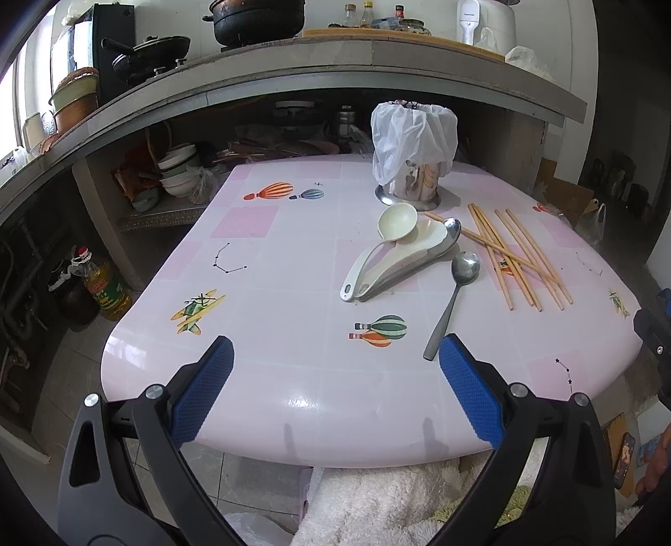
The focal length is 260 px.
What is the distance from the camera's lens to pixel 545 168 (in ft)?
2.163

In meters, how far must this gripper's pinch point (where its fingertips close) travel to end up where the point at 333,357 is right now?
0.097

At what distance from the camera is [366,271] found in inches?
11.79

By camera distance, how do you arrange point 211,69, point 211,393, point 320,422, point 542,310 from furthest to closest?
1. point 211,69
2. point 542,310
3. point 320,422
4. point 211,393

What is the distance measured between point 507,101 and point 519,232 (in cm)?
35.6

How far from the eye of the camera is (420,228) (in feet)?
1.131

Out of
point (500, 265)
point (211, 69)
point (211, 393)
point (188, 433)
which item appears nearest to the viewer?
point (188, 433)

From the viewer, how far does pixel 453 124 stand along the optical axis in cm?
32.2

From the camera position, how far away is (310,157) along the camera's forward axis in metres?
0.567

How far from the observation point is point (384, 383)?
196mm

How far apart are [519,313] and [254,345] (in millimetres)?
289

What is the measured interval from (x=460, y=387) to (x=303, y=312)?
190 mm

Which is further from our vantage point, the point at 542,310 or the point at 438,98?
the point at 438,98

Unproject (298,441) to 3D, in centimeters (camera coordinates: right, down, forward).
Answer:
(-2.9, 13.1, 16.0)

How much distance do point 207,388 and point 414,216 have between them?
318mm

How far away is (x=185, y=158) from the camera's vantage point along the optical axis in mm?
692

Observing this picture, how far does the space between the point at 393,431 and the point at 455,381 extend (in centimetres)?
10.7

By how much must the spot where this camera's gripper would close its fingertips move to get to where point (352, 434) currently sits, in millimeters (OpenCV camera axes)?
(11, 90, 34)

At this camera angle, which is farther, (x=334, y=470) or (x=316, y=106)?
(x=316, y=106)

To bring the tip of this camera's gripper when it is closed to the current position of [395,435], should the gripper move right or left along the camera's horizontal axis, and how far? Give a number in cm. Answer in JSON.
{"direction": "right", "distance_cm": 4.4}

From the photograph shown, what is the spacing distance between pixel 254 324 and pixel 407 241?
21.5 cm

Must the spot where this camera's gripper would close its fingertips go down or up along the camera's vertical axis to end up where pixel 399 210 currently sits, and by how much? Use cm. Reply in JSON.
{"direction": "up", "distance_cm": 11.5}

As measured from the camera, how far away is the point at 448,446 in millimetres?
150

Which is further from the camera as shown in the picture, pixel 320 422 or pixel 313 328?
pixel 313 328

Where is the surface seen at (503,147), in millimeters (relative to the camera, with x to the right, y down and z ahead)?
(446, -322, 531)

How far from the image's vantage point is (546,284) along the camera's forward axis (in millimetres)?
267

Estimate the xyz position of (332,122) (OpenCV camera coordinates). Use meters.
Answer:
(-0.019, -0.549, 0.874)
